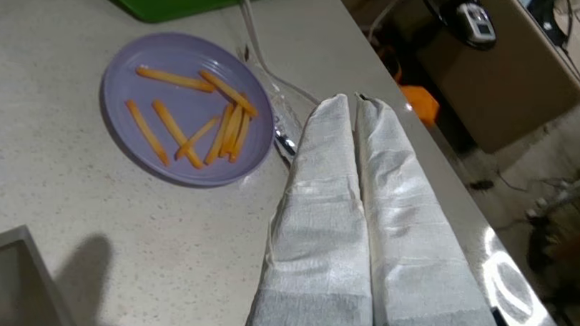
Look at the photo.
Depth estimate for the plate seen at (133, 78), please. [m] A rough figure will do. Roughly 0.49 m
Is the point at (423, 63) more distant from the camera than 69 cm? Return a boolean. True
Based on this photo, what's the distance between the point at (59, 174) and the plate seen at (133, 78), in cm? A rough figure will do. Roughly 12 cm
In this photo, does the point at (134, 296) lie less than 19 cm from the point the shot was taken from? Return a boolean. False
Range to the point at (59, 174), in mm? Roughly 427 mm
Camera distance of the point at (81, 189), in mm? Roughly 431 mm
